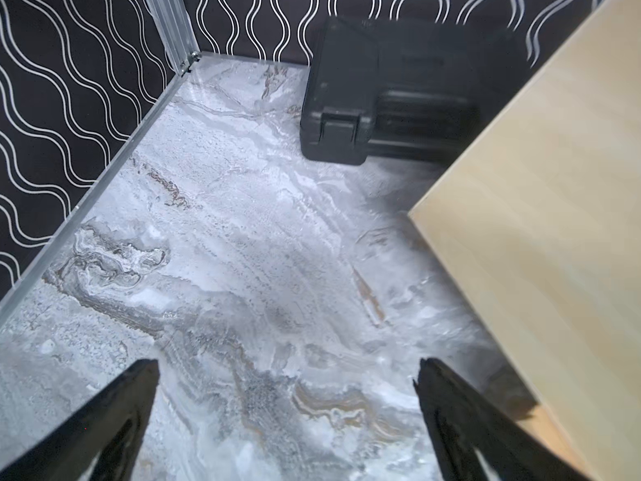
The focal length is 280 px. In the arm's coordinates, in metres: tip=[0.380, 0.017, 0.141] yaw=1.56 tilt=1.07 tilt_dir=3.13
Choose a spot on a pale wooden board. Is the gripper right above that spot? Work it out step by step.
Pale wooden board: pixel (551, 220)
Going straight down, the gripper lands at: (290, 401)
Error right in the picture ≈ 0.131 m
Error up in the picture ≈ 0.066 m
Picture right, in the arm's axes = (cos(yaw), sin(yaw)) = (cos(1.56), sin(1.56)) = (0.011, 1.000)
Picture up, in the arm's axes = (-sin(yaw), cos(yaw)) = (-1.000, 0.011)
Move = error right × picture right + error up × picture up = 0.131 × (0.011, 1.000) + 0.066 × (-1.000, 0.011) = (-0.065, 0.132) m
Goal = tip + move = (0.380, 0.017) + (-0.065, 0.132) = (0.315, 0.149) m
Length of the move = √((-0.065)² + 0.132²) = 0.147 m
Lined up (within 0.02 m)? 0.147 ≥ 0.02, so no
